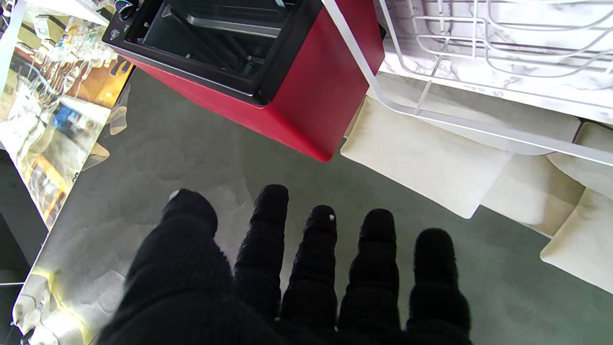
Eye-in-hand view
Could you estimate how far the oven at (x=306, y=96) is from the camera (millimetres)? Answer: 269
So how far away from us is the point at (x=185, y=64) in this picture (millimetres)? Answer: 278
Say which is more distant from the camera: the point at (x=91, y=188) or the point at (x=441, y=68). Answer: point at (x=91, y=188)
